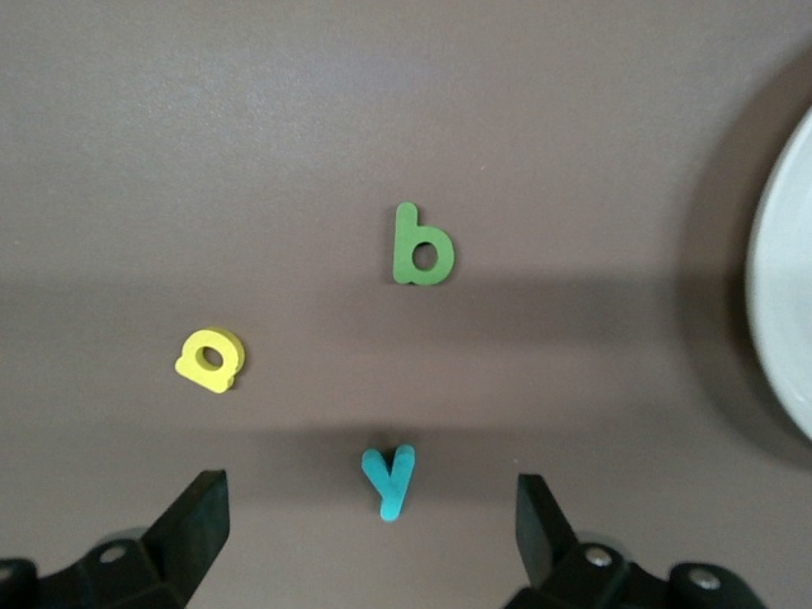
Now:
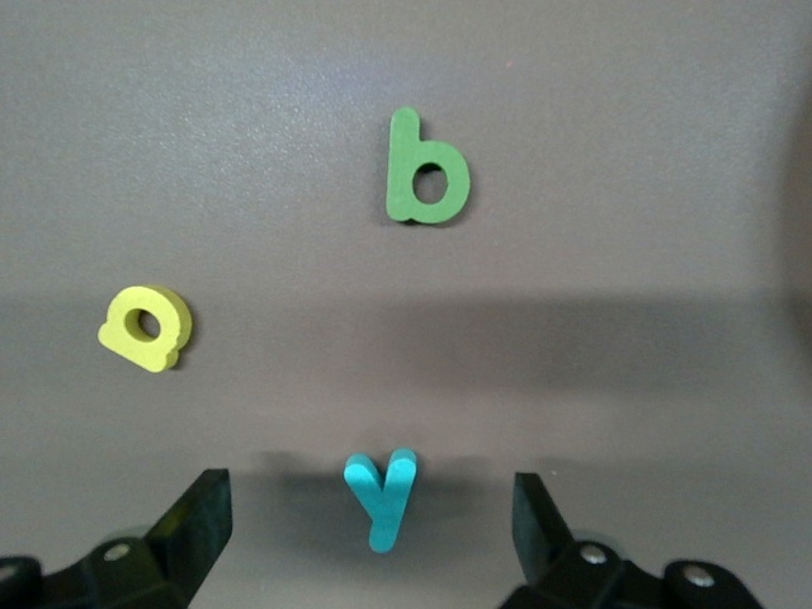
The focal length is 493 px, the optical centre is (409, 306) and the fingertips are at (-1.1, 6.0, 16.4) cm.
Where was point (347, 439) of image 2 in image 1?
[362, 438]
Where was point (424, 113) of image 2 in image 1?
[419, 204]
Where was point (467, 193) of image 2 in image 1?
[452, 263]
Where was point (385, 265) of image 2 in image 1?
[391, 314]
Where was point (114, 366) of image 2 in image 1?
[188, 388]
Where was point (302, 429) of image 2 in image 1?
[328, 431]
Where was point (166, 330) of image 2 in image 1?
[228, 362]
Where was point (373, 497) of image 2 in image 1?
[383, 481]
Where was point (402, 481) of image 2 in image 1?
[404, 470]
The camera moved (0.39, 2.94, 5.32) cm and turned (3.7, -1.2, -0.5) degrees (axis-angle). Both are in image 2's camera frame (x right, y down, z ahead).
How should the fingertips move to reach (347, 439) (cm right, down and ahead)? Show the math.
In image 1: (362, 438)
Lens distortion: small
Without the rotation = (362, 438) rotated by (-3.7, 1.2, 0.5) degrees = (370, 472)
Parallax in y = 472 - 439 = 33 px
Pixels from centre = 472 - 306 = 166 px
Depth = (focal length * move down - pixels from centre * move ahead) / parallax = (493 * 2.94 - 166 * 5.32) / 33 = (1449.42 - 883.12) / 33 = 566.3 / 33 = 17.2 cm
Right of the camera = (x - centre x) * depth / focal length = (347 - 409) * 17.2 / 493 = -2.2 cm
Down from the camera = (y - centre y) * depth / focal length = (439 - 306) * 17.2 / 493 = 4.6 cm
From the fingertips = (right, down, depth) - fingertips = (-2.2, 4.6, 17.2) - (-1.1, 6.0, 16.4) = (-1.1, -1.4, 0.8) cm
Is that point where the fingertips would close? maybe
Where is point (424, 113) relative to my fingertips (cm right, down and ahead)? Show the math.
In image 1: (419, 204)
Lens distortion: small
Without the rotation = (419, 204) rotated by (-3.7, 1.2, 0.5) degrees = (430, 237)
Parallax in y = 237 - 113 = 124 px
Pixels from centre = 237 - 306 = -69 px
Depth = (focal length * move down - pixels from centre * move ahead) / parallax = (493 * 2.94 - (-69) * 5.32) / 124 = (1449.42 - (-367.08)) / 124 = 1816.5 / 124 = 14.6 cm
Right of the camera = (x - centre x) * depth / focal length = (424 - 409) * 14.6 / 493 = 0.4 cm
Down from the camera = (y - centre y) * depth / focal length = (113 - 306) * 14.6 / 493 = -5.7 cm
From the fingertips = (right, down, depth) - fingertips = (0.4, -5.7, 14.6) - (-1.1, 6.0, 16.4) = (1.5, -11.7, -1.8) cm
Is that point where the fingertips would close? no
